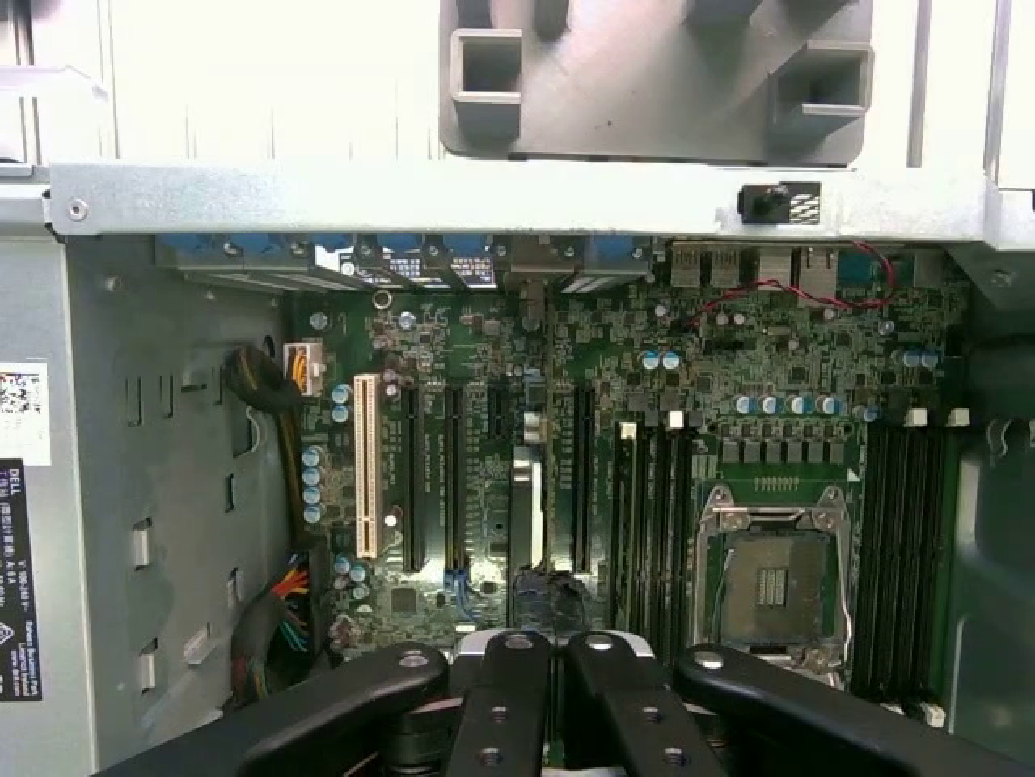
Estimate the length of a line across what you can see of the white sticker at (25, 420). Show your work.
True size ≈ 2.5 cm
Opposite edges: (25, 363), (25, 463)
Size in pixels = 463 - 363 = 100 px
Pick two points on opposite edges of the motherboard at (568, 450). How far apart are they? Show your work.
True size ≈ 31.0 cm
Opposite edges: (302, 430), (939, 478)
Size in pixels = sqrt((939 - 302)^2 + (478 - 430)^2) = 639 px
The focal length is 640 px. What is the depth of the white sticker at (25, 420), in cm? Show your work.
Distance = focal length * true size / size in pixels = 640 * 2.5 / 100 = 16.0 cm
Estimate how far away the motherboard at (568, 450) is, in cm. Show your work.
Distance = focal length * true size / size in pixels = 640 * 31.0 / 639 = 31.0 cm
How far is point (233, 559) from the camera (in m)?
0.252
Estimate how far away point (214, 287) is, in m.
0.229
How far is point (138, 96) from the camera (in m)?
0.313
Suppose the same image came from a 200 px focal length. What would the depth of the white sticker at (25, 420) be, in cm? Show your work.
Distance = focal length * true size / size in pixels = 200 * 2.5 / 100 = 5.0 cm
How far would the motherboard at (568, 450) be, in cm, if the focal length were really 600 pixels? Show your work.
Distance = focal length * true size / size in pixels = 600 * 31.0 / 639 = 29.1 cm
